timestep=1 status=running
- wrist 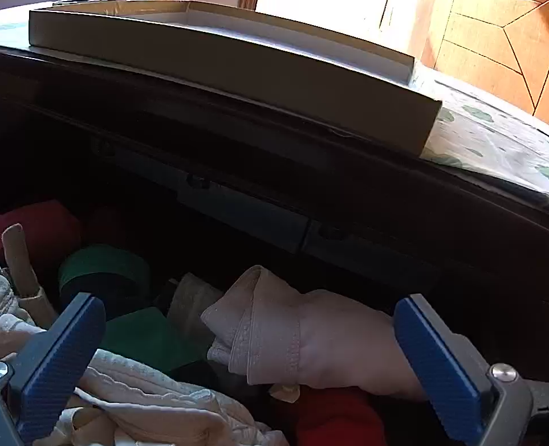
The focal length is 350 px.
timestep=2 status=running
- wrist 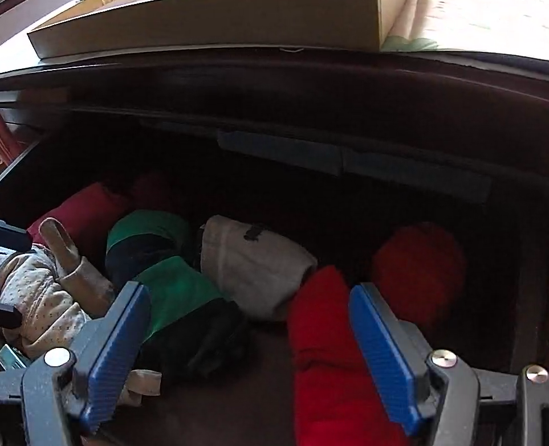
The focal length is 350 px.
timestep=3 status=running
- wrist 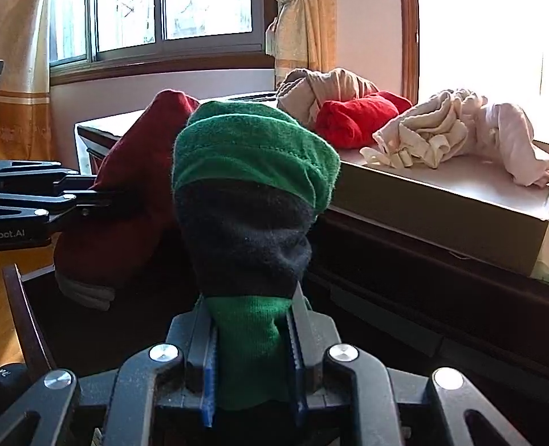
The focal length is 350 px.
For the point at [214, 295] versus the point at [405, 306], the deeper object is the point at [405, 306].
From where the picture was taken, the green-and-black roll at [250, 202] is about 0.097m away.
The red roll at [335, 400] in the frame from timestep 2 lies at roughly 0.129m from the camera.
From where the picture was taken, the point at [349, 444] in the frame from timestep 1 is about 0.124m away.
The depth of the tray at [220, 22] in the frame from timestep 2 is 0.134m.
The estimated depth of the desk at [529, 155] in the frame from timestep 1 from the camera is 0.228m.
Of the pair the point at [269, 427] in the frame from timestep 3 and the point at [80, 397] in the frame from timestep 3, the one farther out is the point at [269, 427] in the frame from timestep 3.
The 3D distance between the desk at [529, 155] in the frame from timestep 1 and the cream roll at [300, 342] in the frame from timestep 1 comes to 0.238m.
